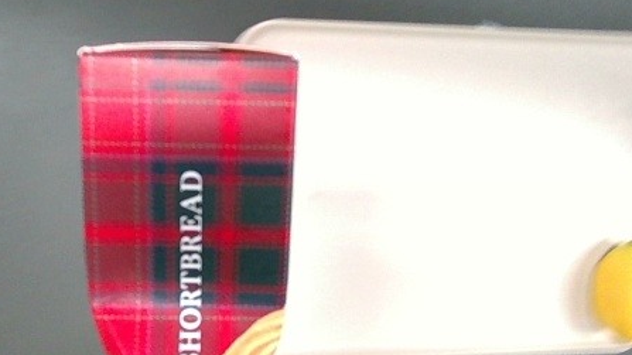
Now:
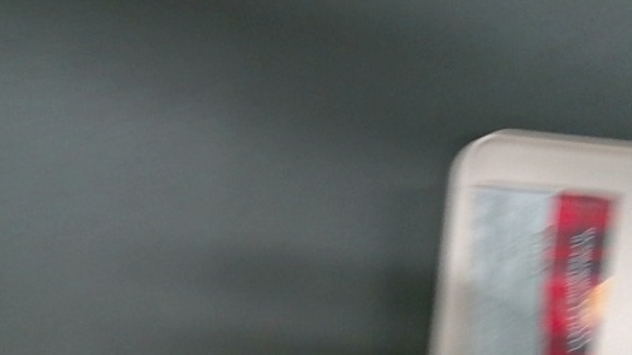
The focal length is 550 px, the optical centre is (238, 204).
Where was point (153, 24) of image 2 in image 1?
out of view
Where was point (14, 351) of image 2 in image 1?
out of view
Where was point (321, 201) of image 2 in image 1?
hidden
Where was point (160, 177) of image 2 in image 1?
out of view
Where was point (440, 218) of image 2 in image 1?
hidden
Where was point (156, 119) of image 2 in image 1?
out of view
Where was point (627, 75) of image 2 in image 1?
out of view
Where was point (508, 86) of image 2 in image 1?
out of view
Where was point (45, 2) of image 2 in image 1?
out of view
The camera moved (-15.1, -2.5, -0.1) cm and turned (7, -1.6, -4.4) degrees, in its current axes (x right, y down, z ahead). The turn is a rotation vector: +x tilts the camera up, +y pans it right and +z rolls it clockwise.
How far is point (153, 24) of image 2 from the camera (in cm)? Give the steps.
Same point in image 1: out of view, so can't triangulate
Estimated depth ≈ 39.0 cm
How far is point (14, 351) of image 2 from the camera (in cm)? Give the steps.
Same point in image 1: out of view, so can't triangulate
Estimated depth ≈ 39.5 cm
